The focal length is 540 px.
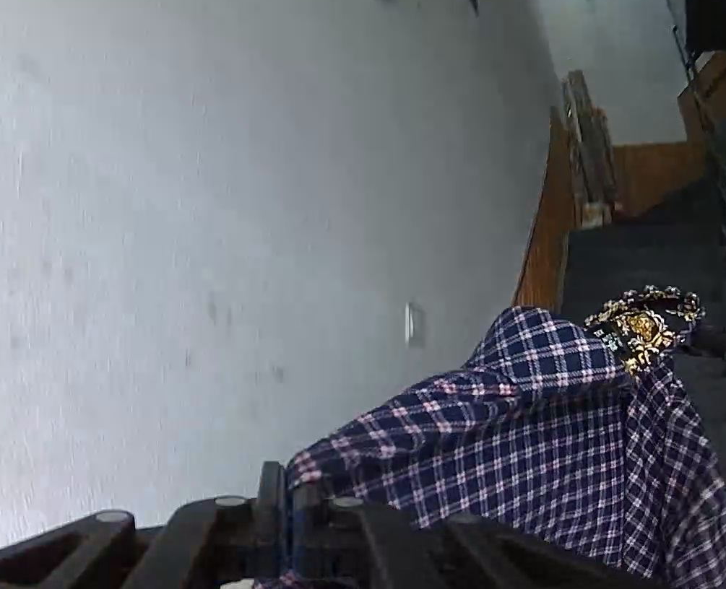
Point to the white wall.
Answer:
[67,189]

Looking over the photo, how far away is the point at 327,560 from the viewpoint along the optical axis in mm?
99

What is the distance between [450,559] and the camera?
3.42 inches

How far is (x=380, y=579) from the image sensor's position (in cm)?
7.6

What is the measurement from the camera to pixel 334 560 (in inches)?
3.88

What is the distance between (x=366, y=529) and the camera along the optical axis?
0.094 meters

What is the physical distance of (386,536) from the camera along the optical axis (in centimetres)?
9.0

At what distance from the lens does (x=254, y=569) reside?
3.79 inches

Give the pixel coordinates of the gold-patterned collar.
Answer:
(641, 326)

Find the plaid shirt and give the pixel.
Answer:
[522,442]

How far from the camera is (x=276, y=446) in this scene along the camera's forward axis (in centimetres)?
68.6
